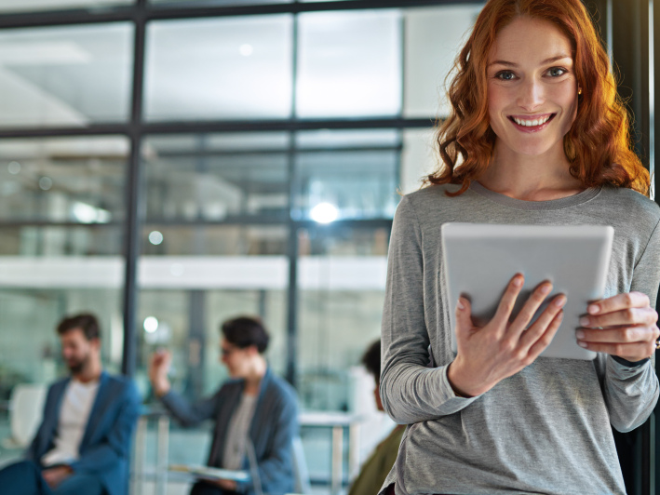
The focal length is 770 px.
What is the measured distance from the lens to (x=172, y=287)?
594cm

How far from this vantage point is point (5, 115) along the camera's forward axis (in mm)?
5474

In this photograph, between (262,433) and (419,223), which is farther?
(262,433)

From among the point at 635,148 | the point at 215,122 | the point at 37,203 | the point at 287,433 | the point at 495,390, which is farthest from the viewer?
the point at 37,203

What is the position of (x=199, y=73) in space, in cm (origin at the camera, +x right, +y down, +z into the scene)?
(-90, -119, 531)

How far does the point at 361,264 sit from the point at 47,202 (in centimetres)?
240

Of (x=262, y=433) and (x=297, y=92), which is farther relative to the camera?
(x=297, y=92)

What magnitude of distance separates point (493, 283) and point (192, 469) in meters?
2.66

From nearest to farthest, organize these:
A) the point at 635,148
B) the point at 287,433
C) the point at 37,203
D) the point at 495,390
the point at 495,390 < the point at 635,148 < the point at 287,433 < the point at 37,203

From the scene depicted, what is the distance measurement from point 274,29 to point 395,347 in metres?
4.42

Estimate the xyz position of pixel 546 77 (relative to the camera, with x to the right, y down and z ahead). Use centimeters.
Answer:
(32, -25, 115)

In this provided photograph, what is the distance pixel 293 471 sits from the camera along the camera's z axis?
371 centimetres

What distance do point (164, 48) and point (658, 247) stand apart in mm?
4556

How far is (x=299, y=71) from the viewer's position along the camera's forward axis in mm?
5269

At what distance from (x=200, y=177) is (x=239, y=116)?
776mm

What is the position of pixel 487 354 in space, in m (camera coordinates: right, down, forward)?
(0.20, 0.13, 0.97)

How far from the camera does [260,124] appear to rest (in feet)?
14.8

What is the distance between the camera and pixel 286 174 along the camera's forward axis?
5.79 metres

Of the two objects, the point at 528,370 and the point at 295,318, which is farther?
the point at 295,318

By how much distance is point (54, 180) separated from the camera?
570cm

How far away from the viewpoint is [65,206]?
5.77 metres

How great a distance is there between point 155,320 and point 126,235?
1.64m

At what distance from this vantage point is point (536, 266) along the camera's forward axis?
36.8 inches
